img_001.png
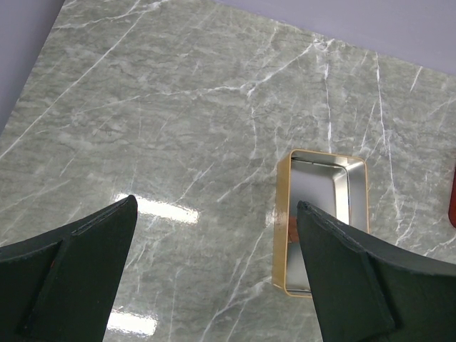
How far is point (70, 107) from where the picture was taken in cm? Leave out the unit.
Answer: 40.0
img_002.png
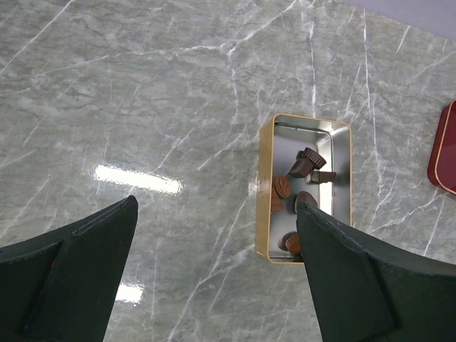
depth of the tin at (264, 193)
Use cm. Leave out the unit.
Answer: 37.0
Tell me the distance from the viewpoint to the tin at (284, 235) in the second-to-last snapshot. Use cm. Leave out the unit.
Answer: 37.2
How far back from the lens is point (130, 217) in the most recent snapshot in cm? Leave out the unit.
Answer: 13.9
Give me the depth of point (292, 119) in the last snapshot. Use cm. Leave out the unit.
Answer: 38.5
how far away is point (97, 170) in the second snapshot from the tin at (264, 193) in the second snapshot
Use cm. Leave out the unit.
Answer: 21.6
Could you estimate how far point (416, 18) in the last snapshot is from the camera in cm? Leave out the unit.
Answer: 49.7
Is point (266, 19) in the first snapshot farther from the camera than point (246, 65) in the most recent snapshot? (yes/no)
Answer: yes
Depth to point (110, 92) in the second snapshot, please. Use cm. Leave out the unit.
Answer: 37.1
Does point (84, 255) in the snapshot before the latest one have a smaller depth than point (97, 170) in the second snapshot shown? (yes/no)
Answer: yes
